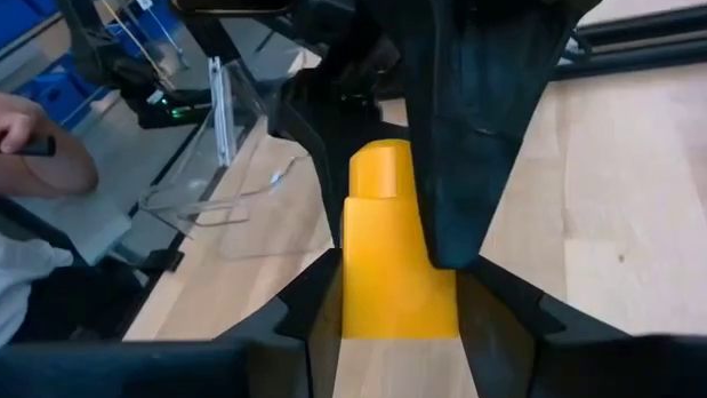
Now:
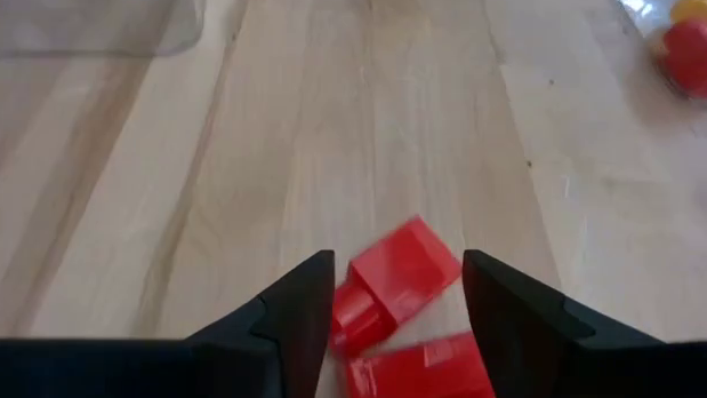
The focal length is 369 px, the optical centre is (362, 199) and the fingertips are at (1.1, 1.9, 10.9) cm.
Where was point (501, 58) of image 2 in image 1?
[569, 233]
